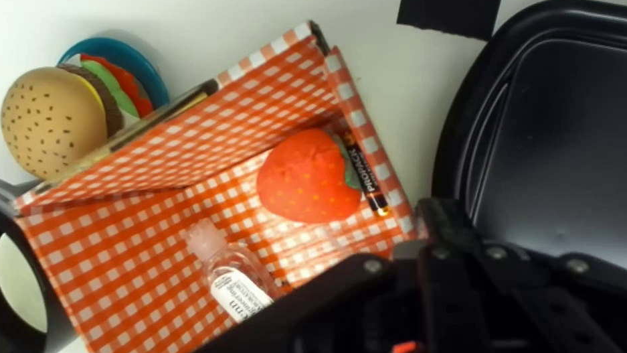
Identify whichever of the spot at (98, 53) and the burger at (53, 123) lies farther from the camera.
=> the spot at (98, 53)
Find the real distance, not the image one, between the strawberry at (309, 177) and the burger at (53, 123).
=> 14.1 cm
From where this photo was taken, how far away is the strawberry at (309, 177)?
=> 23.8 cm
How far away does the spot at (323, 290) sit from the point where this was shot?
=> 11.0 cm
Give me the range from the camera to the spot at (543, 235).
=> 25.5 cm
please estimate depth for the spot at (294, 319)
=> 10.1 cm
